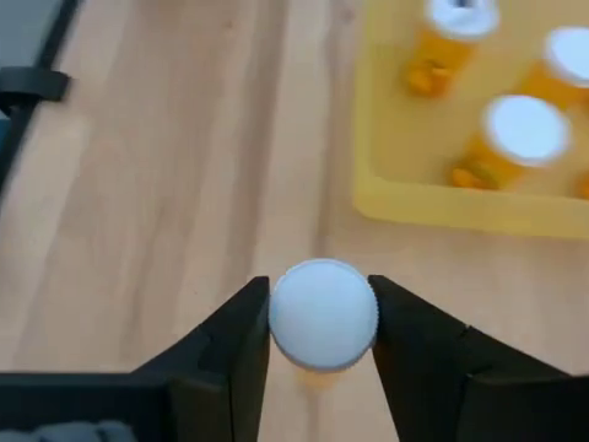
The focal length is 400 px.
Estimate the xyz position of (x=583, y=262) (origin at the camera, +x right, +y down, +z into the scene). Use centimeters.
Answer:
(19.9, 2.8, 28.0)

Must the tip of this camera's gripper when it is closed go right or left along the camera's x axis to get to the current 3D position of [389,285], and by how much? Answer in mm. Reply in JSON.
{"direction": "right", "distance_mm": 17}

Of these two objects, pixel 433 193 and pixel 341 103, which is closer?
pixel 433 193

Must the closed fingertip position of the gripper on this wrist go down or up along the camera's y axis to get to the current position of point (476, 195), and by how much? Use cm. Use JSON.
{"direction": "up", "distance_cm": 3.3}

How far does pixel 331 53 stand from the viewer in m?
0.34

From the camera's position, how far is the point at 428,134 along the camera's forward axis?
0.31m

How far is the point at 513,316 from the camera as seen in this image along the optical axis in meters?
0.26

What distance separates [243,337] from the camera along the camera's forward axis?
0.228 feet

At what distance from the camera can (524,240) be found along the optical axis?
0.929 ft

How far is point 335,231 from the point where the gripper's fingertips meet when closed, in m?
0.17

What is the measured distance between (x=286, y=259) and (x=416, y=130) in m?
0.15

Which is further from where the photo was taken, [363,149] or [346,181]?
[346,181]

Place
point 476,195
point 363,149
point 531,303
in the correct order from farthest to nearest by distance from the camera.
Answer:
point 531,303
point 363,149
point 476,195

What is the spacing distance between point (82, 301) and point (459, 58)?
0.30m

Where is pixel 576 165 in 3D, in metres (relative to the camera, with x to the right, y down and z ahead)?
(0.214, -0.043, 0.309)

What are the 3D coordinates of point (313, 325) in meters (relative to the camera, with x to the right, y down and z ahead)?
(0.004, 0.024, 0.089)

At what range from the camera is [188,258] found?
262 mm

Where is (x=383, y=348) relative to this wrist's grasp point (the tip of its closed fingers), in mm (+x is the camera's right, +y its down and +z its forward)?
(14, 10, -18)

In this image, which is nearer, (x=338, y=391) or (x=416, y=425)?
(x=416, y=425)

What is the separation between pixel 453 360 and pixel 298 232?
213 millimetres

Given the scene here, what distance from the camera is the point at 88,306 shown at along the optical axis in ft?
0.81

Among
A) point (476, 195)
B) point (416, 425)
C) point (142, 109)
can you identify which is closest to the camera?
point (416, 425)

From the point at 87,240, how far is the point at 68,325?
57mm

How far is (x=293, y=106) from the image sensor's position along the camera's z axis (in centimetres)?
31.4

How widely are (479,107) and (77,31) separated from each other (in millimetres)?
341

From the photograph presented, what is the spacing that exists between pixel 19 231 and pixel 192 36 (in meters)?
0.21

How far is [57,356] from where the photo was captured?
23.3 centimetres
